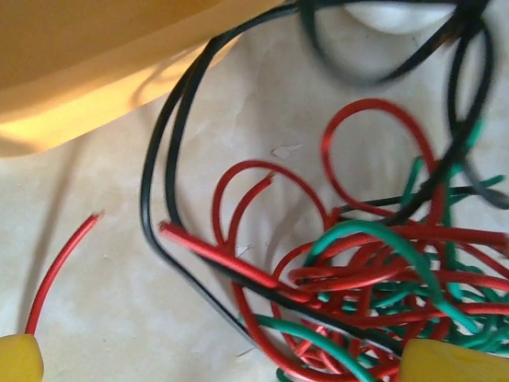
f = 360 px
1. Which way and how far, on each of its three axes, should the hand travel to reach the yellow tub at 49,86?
37 mm left, 65 mm up and 12 mm forward in the gripper frame.
